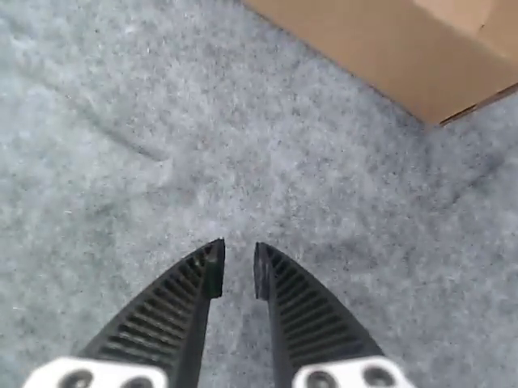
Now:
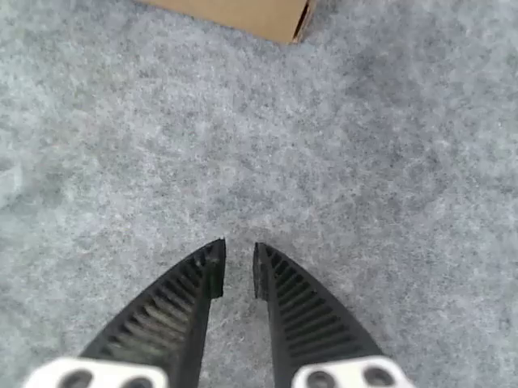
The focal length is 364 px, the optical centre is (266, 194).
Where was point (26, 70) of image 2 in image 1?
[199, 78]
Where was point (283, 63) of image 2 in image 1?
[420, 140]
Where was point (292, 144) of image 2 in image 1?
[407, 215]
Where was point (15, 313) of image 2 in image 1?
[124, 289]
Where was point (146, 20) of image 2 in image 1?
[312, 67]
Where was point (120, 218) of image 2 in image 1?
[239, 233]
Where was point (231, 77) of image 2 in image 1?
[371, 138]
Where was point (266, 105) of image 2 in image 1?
[394, 172]
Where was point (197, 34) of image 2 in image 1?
[351, 91]
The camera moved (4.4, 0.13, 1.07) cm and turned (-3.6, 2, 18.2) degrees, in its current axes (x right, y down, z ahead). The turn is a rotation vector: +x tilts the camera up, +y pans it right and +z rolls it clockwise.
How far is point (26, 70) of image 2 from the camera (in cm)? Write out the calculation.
Match in image 1: (199, 78)
Lens distortion: small
Without the rotation = (199, 78) rotated by (3.6, -2, -18.2) degrees = (147, 81)
Disparity in x = 147 - 26 = 121 px
Pixels from centre = 147 - 266 = -119 px
Depth = (focal length * move right - pixels from centre * move ahead) / disparity = (364 * 4.4 - (-119) * 1.07) / 121 = (1601.6 - (-127.33)) / 121 = 1728.93 / 121 = 14.3 cm
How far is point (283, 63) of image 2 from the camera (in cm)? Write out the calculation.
Match in image 1: (420, 140)
Lens distortion: small
Without the rotation = (420, 140) rotated by (3.6, -2, -18.2) degrees = (380, 74)
Disparity in x = 380 - 283 = 97 px
Pixels from centre = 380 - 266 = 114 px
Depth = (focal length * move right - pixels from centre * move ahead) / disparity = (364 * 4.4 - 114 * 1.07) / 97 = (1601.6 - 121.98) / 97 = 1479.62 / 97 = 15.3 cm
